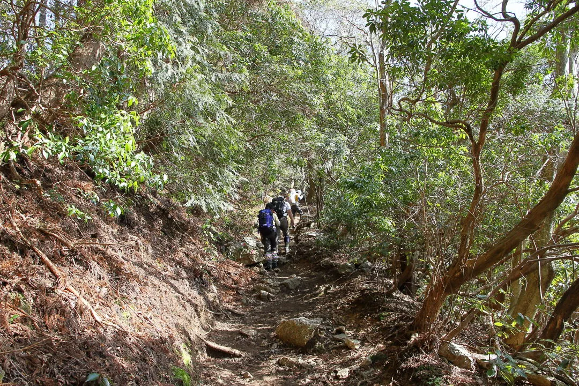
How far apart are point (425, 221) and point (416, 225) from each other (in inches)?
25.7

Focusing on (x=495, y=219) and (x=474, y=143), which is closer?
(x=474, y=143)

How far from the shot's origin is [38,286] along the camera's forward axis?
361cm

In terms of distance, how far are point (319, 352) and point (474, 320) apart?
2724 mm

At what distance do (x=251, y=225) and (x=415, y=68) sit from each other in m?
9.56

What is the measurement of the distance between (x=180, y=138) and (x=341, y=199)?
4.07 m

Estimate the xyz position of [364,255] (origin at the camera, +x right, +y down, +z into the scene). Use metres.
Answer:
(1.81, 1.50, 8.59)

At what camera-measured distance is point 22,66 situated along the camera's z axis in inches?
163

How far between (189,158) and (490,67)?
20.6 feet

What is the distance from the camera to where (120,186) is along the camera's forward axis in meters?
4.21

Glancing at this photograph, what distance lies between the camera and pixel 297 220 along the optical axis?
64.2ft

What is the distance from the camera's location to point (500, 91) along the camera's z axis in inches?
213

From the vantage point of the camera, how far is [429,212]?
5371 millimetres

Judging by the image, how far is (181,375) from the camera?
4.16m

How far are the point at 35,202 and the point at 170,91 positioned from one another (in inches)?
126

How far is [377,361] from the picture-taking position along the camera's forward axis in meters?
5.07

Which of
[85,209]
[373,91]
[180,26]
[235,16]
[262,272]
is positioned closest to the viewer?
[85,209]

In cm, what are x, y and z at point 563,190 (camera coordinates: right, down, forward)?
(272, -3, 355)

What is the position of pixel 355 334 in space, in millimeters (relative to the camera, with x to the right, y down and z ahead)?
(1117, 2411, 6066)

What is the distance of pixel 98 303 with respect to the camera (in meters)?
4.07

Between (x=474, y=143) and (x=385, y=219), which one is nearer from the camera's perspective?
(x=474, y=143)

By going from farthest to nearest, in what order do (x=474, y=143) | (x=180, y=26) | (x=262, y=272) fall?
(x=262, y=272) → (x=180, y=26) → (x=474, y=143)
